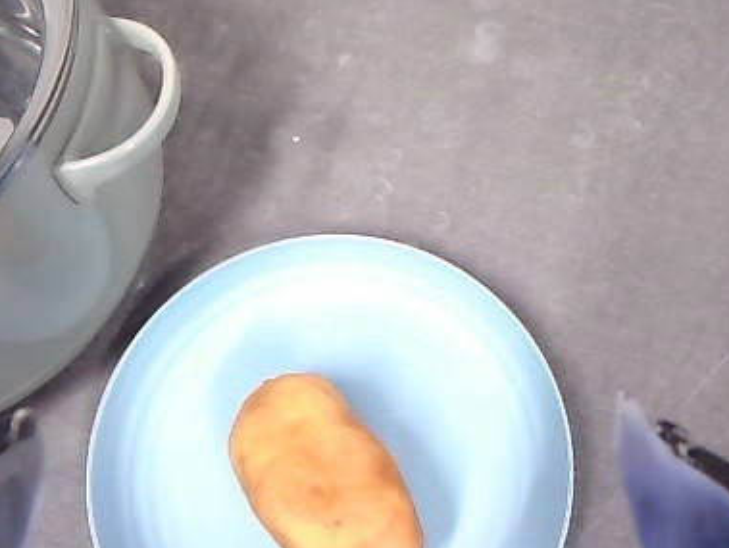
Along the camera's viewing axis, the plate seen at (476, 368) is 385 mm out.
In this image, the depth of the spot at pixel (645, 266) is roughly 409 mm.
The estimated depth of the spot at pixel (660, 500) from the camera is 104 mm.
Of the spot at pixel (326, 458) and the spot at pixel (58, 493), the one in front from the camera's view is the spot at pixel (326, 458).
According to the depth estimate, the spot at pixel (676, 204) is 421 mm from the camera.
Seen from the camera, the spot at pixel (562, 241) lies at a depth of 417 mm.
